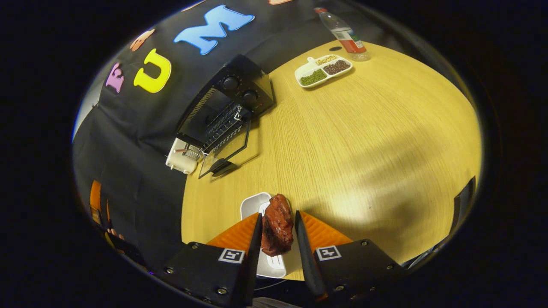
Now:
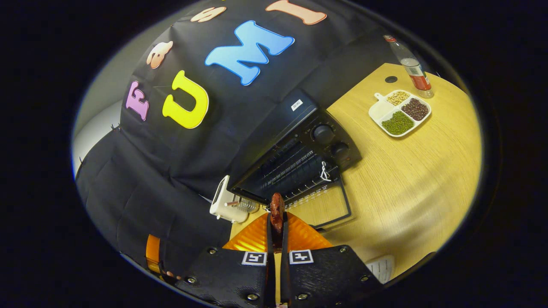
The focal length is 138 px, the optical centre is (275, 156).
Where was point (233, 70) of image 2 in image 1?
[195, 44]
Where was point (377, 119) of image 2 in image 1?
[298, 76]
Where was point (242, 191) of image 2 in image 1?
[184, 135]
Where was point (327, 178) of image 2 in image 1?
[239, 118]
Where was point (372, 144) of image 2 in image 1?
[288, 94]
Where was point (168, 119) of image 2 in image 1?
[138, 87]
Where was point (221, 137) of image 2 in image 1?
[179, 98]
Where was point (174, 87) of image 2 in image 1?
[145, 62]
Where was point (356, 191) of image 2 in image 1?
[264, 132]
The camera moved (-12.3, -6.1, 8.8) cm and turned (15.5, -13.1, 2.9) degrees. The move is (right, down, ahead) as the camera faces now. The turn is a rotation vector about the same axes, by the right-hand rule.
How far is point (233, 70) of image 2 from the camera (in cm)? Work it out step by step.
Match in image 1: (195, 44)
Lens distortion: too large to triangulate
Depth by eye ≈ 45.6 cm
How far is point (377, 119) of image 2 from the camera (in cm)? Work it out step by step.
Match in image 1: (298, 76)
Lens distortion: too large to triangulate
Depth by eye ≈ 26.1 cm
